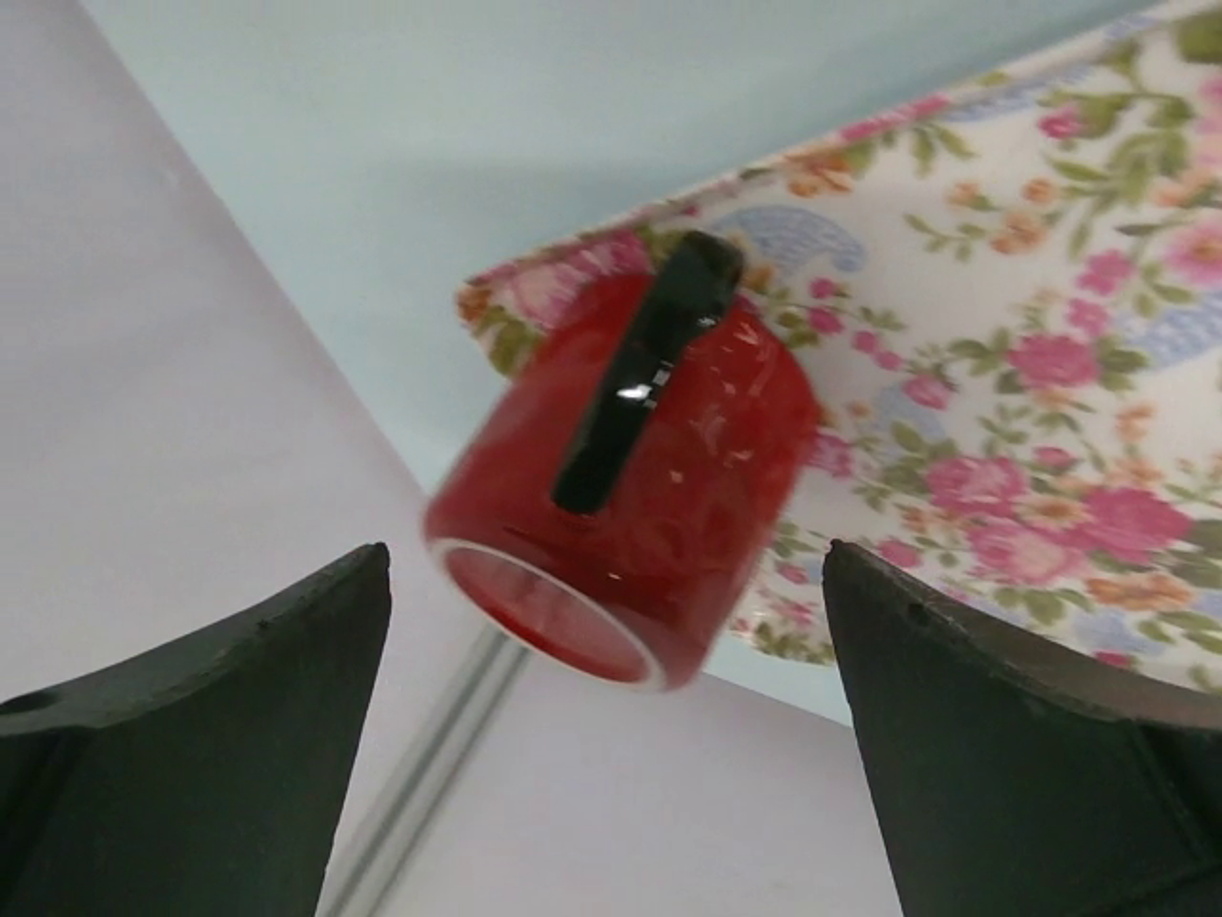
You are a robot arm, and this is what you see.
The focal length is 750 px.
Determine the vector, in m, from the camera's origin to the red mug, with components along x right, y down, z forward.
(-0.003, 0.011, 0.163)
